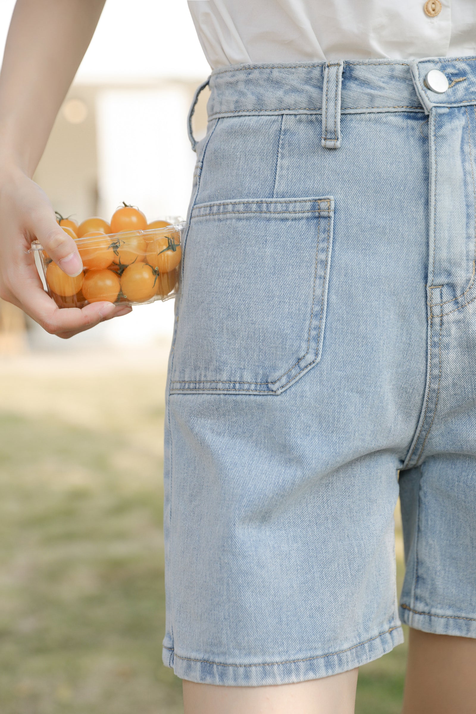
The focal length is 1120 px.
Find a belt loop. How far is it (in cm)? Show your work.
Position in the image: (332, 105)
Edge pixels: (330, 148), (333, 62)
Size in the image = sqrt((333 - 330)^2 + (148 - 62)^2) = 86 px
Actual size: about 6.4 cm
Depth = focal length * actual size / size in the image = 1120 * 6.4 / 86 = 83.3 cm
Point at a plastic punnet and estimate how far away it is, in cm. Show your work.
Position in the image: (118, 268)
Edge pixels: (45, 282), (181, 256)
Size in the image = sqrt((181 - 45)^2 + (282 - 256)^2) = 138 px
Actual size: about 11.2 cm
Depth = focal length * actual size / size in the image = 1120 * 11.2 / 138 = 90.9 cm
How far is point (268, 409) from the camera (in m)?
0.817
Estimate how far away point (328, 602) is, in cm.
82.5
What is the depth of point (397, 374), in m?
0.827
